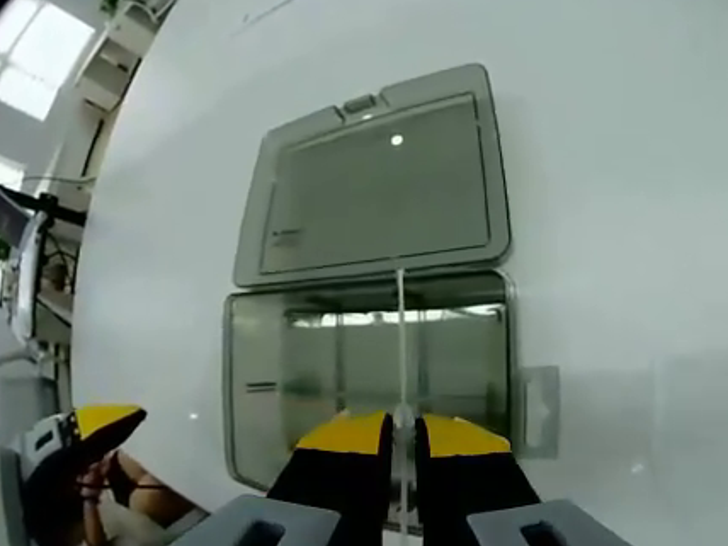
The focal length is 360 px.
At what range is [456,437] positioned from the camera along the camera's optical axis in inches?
3.64

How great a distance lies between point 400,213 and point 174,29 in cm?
84.5

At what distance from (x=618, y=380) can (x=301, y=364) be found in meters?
0.19

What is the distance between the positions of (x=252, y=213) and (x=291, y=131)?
64mm

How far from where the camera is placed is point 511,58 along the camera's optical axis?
19.3 centimetres

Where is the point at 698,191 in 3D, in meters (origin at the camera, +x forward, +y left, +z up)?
(0.123, -0.173, 0.041)

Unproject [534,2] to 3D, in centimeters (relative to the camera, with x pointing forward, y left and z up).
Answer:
(18.9, -12.2, 20.2)

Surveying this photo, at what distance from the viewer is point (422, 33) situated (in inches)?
9.24

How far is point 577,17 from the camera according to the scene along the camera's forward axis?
170mm

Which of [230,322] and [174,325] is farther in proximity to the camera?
[174,325]

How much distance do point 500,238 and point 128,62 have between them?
5.22 metres

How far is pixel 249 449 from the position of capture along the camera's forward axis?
199 mm

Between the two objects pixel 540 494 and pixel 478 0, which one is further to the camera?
pixel 478 0

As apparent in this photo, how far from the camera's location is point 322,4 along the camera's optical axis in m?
0.32

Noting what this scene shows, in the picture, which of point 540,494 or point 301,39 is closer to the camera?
point 540,494

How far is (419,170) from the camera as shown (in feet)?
0.61

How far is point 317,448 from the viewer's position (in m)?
0.09

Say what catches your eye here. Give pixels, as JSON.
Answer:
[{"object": "thin clear divider", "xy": [398, 330]}, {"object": "open clear plastic box", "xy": [368, 366]}]
